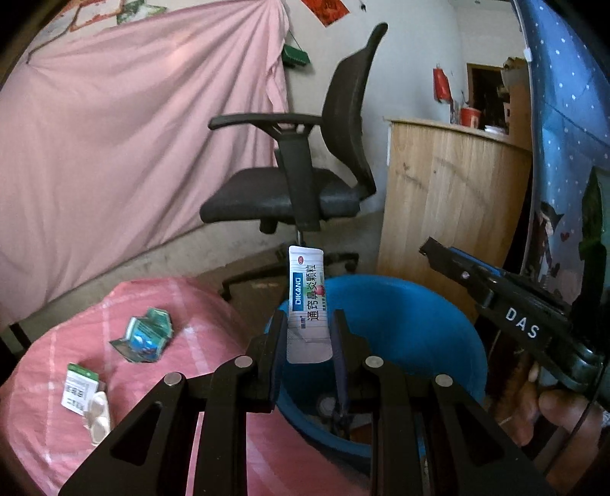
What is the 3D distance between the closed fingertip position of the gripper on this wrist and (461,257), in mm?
110

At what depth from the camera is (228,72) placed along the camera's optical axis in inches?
29.02

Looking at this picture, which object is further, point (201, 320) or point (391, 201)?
point (391, 201)

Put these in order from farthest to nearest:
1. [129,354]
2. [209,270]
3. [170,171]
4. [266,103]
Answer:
[209,270] → [266,103] → [170,171] → [129,354]

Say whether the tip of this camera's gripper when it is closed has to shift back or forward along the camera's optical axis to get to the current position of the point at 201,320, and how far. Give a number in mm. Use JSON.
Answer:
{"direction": "forward", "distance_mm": 93}

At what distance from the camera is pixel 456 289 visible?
554 millimetres

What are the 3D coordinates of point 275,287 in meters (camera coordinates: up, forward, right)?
(-0.134, 1.041, -0.135)

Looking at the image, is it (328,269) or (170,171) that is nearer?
(170,171)

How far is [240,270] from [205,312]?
945 mm

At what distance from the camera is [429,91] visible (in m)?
1.648

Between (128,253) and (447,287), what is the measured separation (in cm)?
121.6

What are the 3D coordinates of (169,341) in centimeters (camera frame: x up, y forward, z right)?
(-8.1, 18.7, -13.1)

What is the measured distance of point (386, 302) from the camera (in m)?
0.348

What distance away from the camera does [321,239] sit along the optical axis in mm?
1410

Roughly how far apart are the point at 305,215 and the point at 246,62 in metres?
0.861

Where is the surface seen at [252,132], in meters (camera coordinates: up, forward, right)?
(0.574, 0.947, -0.243)

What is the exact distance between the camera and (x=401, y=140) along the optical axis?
537mm

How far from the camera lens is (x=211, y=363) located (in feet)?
0.565

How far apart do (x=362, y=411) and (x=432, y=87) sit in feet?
8.894

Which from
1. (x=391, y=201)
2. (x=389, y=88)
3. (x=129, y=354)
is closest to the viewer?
(x=129, y=354)

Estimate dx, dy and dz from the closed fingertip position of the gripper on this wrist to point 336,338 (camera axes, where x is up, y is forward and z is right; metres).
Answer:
(0.000, -0.034, 0.014)

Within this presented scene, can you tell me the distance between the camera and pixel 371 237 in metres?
1.420

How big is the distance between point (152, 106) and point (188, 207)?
19.23 inches

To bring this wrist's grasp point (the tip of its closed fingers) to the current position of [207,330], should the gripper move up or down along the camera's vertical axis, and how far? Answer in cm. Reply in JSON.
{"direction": "down", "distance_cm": 3.8}

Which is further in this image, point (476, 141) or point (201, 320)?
point (476, 141)

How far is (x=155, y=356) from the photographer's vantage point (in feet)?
0.553

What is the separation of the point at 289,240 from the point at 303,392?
110.1 cm
